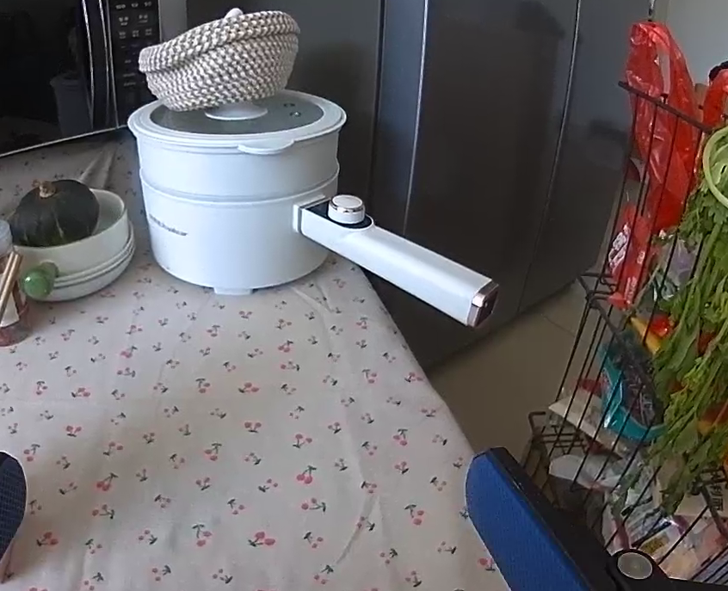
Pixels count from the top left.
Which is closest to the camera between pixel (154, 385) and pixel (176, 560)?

pixel (176, 560)

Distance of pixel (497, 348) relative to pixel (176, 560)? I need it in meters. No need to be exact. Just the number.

0.82

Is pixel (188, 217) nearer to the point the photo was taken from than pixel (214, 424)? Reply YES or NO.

NO

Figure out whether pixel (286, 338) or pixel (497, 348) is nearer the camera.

pixel (286, 338)

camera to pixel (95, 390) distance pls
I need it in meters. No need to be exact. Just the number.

0.42

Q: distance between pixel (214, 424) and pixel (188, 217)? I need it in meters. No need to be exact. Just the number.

0.21

